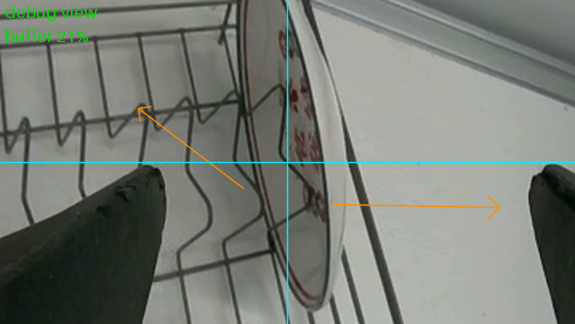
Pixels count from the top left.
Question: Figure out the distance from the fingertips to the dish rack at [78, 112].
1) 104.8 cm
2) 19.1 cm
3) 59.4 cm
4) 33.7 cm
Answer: 4

